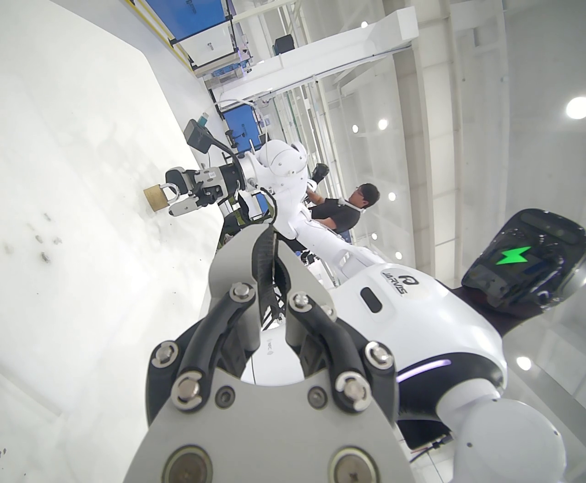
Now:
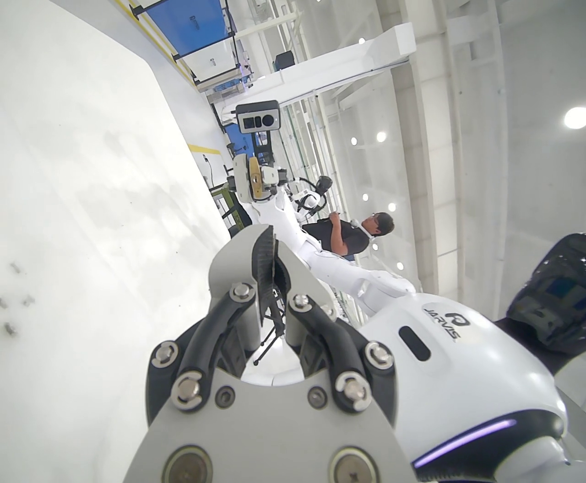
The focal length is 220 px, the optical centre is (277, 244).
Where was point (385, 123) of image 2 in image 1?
[386, 110]
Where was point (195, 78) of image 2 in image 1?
[192, 63]
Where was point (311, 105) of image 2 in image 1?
[311, 91]
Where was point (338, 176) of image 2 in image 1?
[338, 164]
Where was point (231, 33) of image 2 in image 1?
[229, 17]
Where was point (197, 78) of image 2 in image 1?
[194, 63]
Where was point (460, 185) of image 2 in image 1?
[460, 174]
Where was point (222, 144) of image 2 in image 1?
[220, 131]
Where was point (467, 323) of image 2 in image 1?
[416, 282]
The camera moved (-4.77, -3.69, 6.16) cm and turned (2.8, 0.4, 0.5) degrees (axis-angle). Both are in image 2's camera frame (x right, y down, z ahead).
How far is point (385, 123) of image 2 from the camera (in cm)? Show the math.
Match in image 1: (386, 110)
Lens distortion: small
Without the rotation = (386, 110) rotated by (-2.8, -0.4, -0.5) degrees = (380, 124)
Parallax in x = 380 - 385 = -5 px, too small to triangulate
Depth ≈ 403.5 cm
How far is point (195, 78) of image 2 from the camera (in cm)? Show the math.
Match in image 1: (192, 63)
Lens distortion: too large to triangulate
Depth ≈ 415.2 cm
